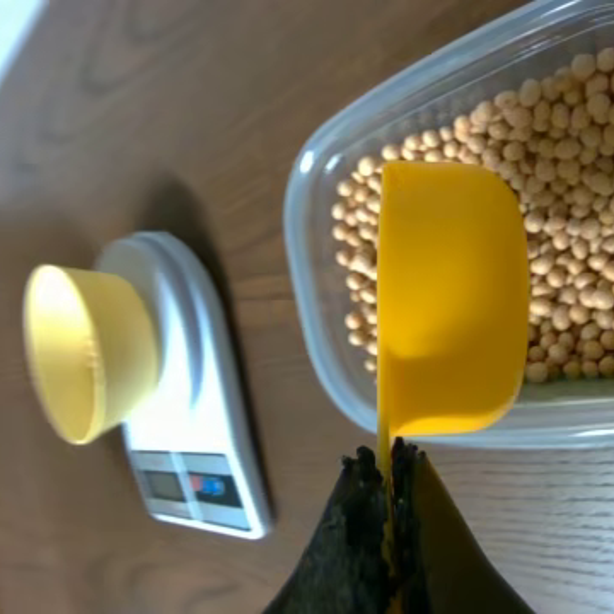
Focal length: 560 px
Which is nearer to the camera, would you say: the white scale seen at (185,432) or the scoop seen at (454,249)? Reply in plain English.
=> Of the white scale seen at (185,432) and the scoop seen at (454,249), the camera is closer to the scoop.
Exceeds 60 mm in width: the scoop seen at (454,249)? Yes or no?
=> no
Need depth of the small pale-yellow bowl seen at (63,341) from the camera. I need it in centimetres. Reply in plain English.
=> Seen from the camera, the small pale-yellow bowl seen at (63,341) lies at a depth of 40.8 cm.
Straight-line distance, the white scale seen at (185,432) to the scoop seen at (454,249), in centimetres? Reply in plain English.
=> Measured point to point, the white scale seen at (185,432) and the scoop seen at (454,249) are 33.5 cm apart.
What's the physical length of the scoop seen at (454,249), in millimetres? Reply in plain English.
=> Lengthwise, the scoop seen at (454,249) comes in at around 55 mm.
